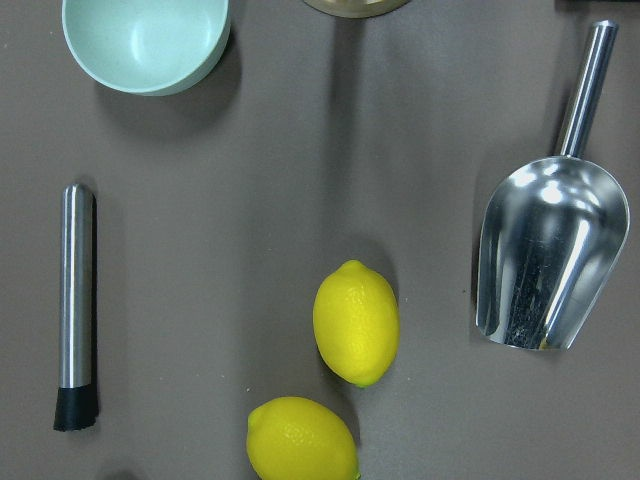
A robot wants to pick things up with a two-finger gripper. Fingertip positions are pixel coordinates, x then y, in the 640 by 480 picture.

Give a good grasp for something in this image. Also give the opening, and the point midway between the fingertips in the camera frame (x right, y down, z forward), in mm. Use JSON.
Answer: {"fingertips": [[52, 312], [112, 308]], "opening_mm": 56, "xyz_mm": [-210, 63, 405]}

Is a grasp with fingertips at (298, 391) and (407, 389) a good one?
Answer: No

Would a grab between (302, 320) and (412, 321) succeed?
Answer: Yes

